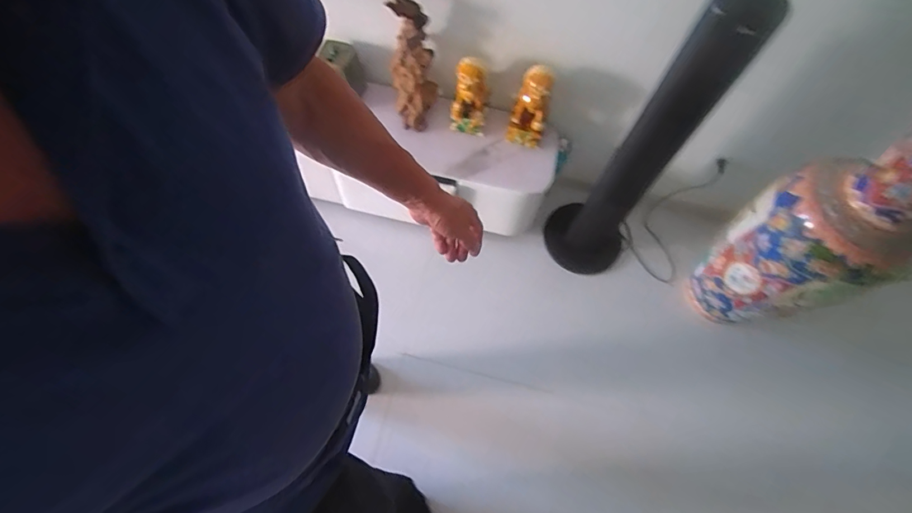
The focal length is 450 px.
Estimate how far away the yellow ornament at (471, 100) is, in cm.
134.1
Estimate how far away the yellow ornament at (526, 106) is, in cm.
135.1
